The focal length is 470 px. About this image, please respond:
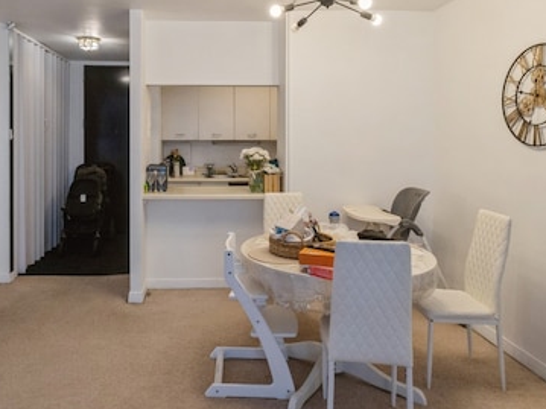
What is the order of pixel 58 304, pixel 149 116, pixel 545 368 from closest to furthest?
pixel 545 368 → pixel 58 304 → pixel 149 116

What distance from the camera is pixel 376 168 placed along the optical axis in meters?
4.59

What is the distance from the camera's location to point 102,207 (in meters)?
6.01

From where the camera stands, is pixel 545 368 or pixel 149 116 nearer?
pixel 545 368

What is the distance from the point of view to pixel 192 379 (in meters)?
3.01

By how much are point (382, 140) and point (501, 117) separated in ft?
3.67

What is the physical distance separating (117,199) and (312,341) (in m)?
4.45

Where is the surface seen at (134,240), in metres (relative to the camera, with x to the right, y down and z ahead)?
(-1.29, 0.34, 4.33)

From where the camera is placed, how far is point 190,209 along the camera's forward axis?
475 cm

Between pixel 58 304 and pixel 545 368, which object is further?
pixel 58 304

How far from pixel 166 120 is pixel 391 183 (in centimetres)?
304

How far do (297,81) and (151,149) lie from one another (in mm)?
2145

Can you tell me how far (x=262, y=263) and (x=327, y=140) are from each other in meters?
2.09

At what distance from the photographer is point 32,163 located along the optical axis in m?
5.24

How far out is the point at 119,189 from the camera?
6.89 m

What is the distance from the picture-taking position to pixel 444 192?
447cm

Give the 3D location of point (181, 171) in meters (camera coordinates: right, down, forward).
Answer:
(-1.23, -0.45, 6.23)

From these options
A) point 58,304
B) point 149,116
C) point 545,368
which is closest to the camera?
point 545,368

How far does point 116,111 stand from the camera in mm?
6760

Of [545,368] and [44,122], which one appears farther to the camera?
[44,122]

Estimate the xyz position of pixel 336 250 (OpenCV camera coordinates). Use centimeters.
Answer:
(29, 21, 232)

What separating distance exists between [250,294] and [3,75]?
3.66 m

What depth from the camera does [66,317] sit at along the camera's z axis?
391cm
